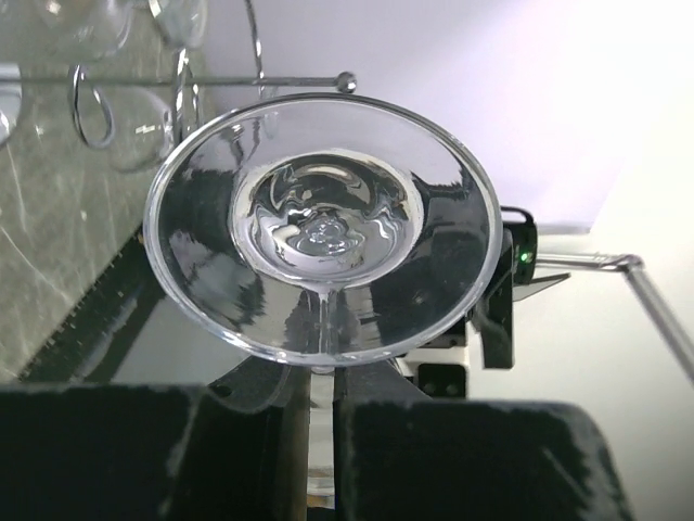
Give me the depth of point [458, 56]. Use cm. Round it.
77
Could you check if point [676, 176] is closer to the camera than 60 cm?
Nope
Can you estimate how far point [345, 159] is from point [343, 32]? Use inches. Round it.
29
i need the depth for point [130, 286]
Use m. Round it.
0.56
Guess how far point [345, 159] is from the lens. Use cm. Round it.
11
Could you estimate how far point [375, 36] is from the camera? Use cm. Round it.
75
